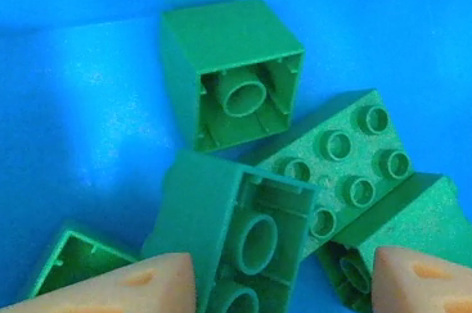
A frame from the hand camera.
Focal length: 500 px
Would it be a mistake to describe the green brick at pixel (345, 148) as being to the left of the green lego at pixel (230, 57) in this photo? yes
If the arm slides the green lego at pixel (230, 57) to the right in the image, does that move it away from or toward the green brick at pixel (345, 148)? toward
